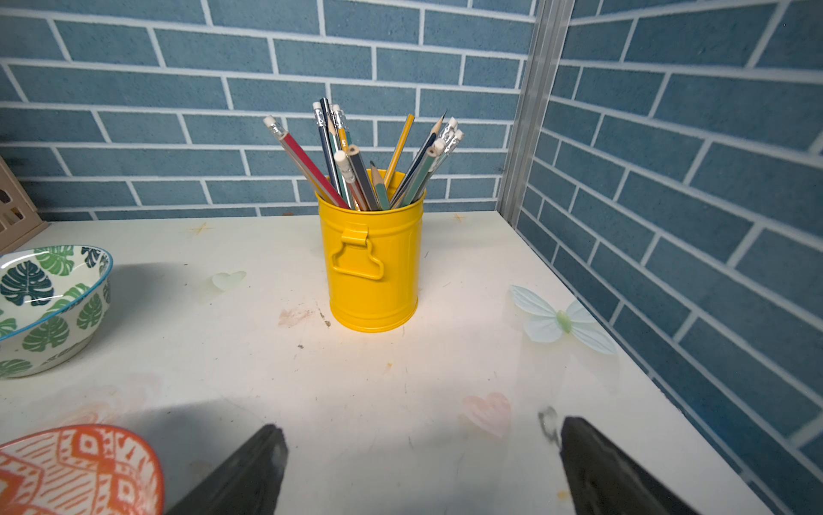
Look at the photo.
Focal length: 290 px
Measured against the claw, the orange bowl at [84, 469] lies left.
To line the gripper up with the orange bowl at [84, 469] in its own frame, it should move 15.7 centimeters to the left and 5.2 centimeters down.
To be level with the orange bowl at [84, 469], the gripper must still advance 1.8 centimeters.
